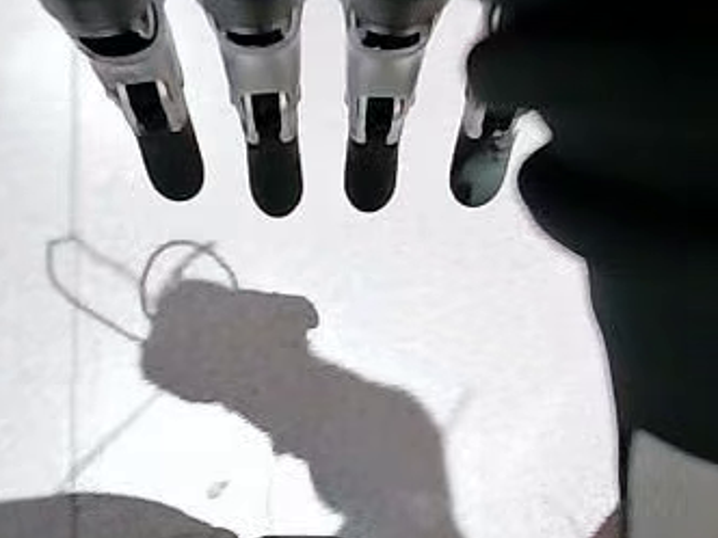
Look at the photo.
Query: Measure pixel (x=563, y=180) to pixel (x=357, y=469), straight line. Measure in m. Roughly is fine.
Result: 0.48
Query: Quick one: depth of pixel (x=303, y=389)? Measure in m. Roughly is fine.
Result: 0.54
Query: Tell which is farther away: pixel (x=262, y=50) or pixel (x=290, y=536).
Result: pixel (x=290, y=536)
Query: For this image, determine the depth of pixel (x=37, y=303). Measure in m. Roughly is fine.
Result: 0.51
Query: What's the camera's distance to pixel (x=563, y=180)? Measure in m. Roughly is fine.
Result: 0.08
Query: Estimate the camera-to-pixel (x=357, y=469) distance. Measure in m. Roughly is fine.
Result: 0.53
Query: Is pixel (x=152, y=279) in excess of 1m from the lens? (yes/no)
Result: no
